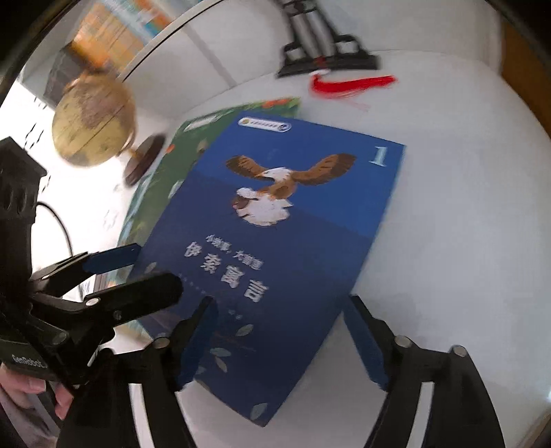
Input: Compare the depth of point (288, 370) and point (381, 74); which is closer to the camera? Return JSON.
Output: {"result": "point (288, 370)"}
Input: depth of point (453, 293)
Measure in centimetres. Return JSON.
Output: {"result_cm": 8.8}
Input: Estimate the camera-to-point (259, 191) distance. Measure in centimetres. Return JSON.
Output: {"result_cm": 14.3}
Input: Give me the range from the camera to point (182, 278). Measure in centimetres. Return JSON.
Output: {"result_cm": 13.7}
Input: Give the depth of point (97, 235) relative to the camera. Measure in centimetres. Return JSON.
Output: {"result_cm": 35.1}
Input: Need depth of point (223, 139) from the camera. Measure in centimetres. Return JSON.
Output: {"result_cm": 17.4}
